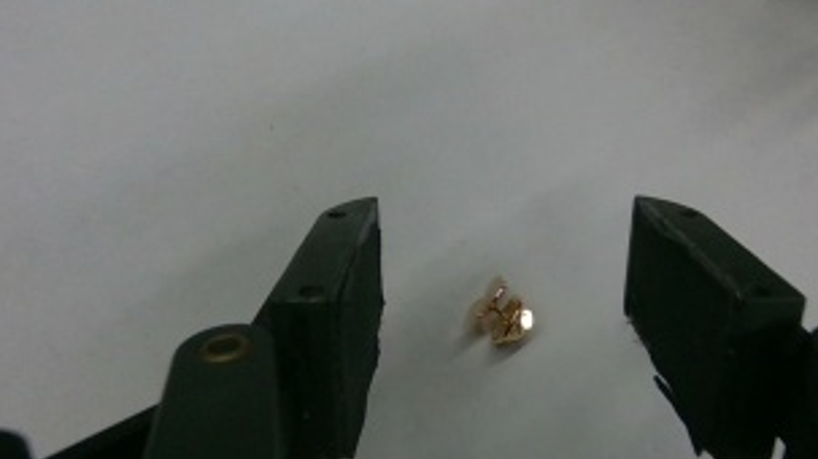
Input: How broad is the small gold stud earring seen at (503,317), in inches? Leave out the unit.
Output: 0.5
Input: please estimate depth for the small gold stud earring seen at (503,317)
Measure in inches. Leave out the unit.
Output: 5.0
